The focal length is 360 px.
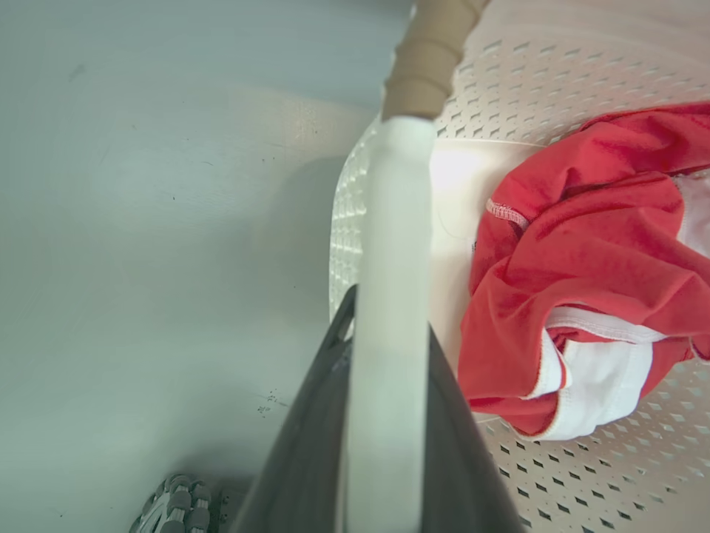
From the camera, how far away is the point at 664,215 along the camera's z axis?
6.71 inches

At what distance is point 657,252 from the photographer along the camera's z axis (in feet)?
0.532

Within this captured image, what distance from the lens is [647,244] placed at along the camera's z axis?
6.50 inches

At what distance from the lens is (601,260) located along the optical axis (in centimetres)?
16.4

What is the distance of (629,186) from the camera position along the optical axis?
177 millimetres

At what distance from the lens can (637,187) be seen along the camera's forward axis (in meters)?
0.176

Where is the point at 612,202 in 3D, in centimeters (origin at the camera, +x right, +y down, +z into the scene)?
(13.3, -3.3, 17.8)

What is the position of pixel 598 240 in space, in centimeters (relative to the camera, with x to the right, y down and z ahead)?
(11.9, -1.3, 16.9)

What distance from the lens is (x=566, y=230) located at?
0.180 meters

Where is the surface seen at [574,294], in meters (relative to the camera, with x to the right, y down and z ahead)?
(0.101, 0.013, 0.158)

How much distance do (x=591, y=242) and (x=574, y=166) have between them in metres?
0.040

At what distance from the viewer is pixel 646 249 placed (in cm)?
16.5

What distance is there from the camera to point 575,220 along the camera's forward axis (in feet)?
0.590
